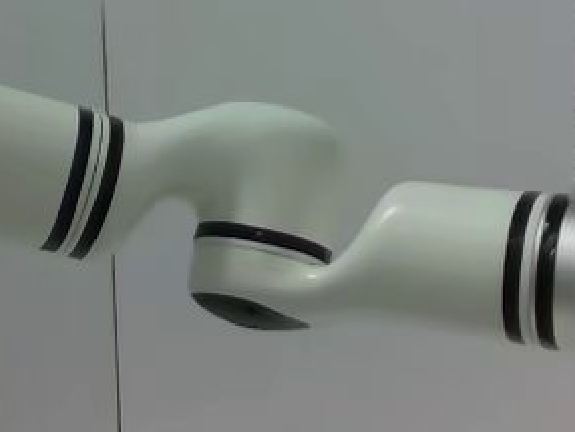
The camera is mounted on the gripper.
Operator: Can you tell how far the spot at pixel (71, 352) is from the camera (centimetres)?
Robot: I'd say 78.6 cm.
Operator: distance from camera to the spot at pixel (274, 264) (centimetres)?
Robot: Approximately 49.0 cm.
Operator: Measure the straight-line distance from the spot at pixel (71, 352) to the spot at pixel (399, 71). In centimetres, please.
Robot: That's roughly 29.8 cm.
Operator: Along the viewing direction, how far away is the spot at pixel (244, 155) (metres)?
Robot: 0.492 m or so.
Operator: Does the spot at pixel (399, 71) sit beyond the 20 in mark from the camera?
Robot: Yes.
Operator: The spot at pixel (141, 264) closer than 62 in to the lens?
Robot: Yes.
